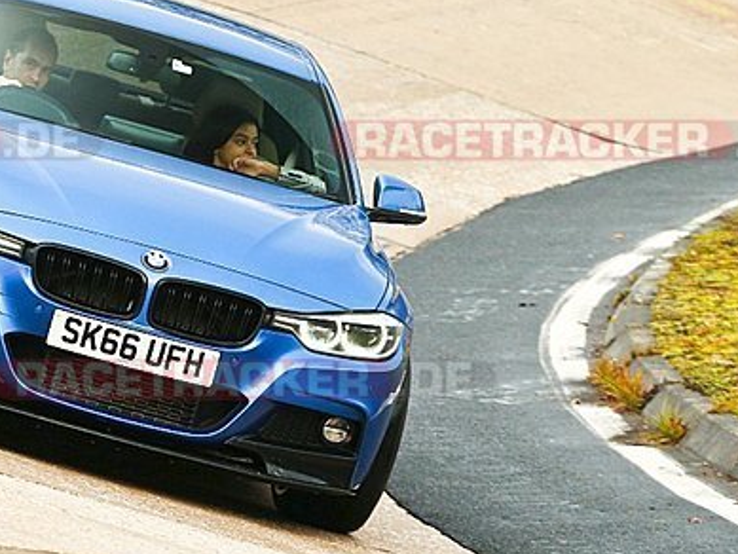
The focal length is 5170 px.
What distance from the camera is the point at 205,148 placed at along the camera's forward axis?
736 inches

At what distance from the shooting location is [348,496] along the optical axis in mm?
16862

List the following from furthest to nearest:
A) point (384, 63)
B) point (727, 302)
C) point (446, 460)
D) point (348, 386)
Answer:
point (384, 63) > point (727, 302) > point (446, 460) > point (348, 386)

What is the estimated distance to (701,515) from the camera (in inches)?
750

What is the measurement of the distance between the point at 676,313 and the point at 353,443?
890cm

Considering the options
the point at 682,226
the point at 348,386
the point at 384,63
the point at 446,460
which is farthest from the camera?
the point at 384,63

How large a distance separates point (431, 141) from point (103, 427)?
17.8 m

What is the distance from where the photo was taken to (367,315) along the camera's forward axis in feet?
55.0

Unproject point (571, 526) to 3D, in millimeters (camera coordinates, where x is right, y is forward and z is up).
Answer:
(716, 18277, -880)

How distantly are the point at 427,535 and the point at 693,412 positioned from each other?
4.38 meters

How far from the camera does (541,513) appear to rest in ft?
61.0

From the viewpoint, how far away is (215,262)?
54.0ft

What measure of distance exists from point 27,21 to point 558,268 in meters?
9.84

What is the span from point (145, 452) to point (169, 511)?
61.8 inches

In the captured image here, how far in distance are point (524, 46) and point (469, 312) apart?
13.0 metres

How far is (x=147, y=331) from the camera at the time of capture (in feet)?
52.9

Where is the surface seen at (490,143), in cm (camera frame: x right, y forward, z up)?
(81, 3452, 89)

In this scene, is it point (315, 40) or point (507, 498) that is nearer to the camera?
point (507, 498)

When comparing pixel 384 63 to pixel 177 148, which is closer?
pixel 177 148

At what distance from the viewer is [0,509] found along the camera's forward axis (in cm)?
1472

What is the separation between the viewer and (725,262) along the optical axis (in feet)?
92.1

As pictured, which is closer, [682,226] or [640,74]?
[682,226]

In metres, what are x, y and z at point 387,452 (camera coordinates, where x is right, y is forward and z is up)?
(0.06, 16.99, -0.58)
